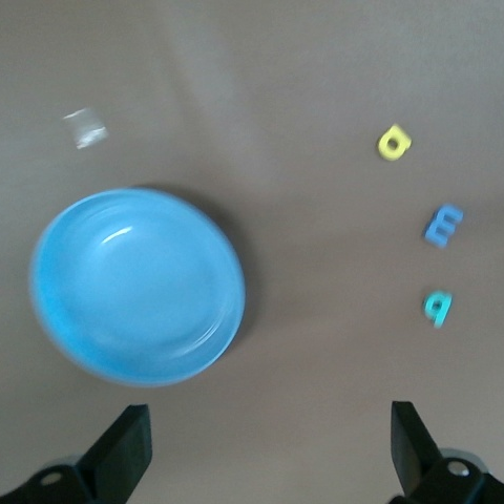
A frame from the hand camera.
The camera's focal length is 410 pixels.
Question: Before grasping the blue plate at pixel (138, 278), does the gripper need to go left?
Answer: yep

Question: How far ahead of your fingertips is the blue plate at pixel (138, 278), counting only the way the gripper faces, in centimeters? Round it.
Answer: about 24 cm

